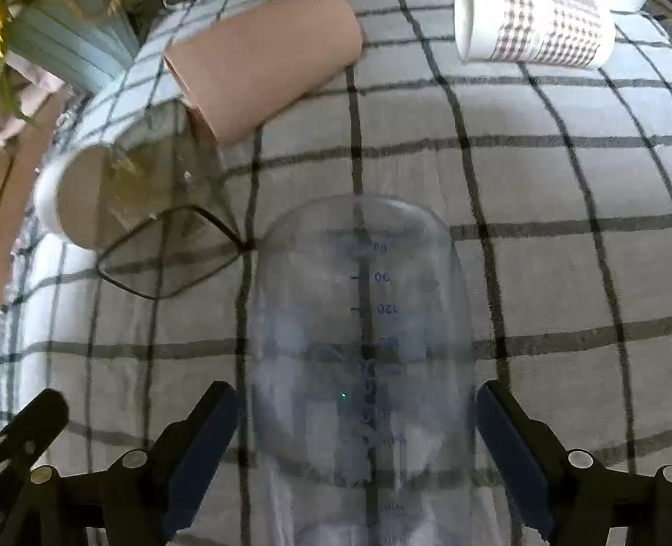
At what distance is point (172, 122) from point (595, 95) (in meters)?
0.250

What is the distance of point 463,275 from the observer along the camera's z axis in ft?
0.473

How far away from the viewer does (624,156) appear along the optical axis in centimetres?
14.6

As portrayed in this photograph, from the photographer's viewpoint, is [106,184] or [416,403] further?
[106,184]

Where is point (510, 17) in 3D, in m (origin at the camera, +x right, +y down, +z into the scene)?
(0.090, -0.139, 0.141)

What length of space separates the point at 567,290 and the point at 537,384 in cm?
4.3

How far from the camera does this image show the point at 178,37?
0.315 m

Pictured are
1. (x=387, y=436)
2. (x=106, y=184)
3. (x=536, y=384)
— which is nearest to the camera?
(x=387, y=436)

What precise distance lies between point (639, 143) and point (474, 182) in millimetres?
115

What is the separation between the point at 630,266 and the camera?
0.421ft

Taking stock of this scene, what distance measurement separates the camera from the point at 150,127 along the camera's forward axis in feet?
0.553

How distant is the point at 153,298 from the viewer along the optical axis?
0.621 feet

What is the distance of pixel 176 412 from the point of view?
162 millimetres

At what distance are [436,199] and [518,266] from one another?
0.050 meters

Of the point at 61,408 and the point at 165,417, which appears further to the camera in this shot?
the point at 165,417

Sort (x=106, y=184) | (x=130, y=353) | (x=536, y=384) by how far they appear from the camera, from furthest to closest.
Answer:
1. (x=130, y=353)
2. (x=106, y=184)
3. (x=536, y=384)

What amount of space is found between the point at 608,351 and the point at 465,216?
0.090 meters

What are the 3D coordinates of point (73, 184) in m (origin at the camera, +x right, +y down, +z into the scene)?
(-0.155, -0.053, 0.167)

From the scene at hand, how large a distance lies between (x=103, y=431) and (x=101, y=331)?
2.49 inches

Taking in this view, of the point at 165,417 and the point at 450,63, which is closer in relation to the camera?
the point at 165,417

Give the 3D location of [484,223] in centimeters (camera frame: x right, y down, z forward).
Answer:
(6.8, -2.3, 15.5)

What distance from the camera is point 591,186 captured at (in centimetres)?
14.6

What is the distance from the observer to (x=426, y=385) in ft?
0.357
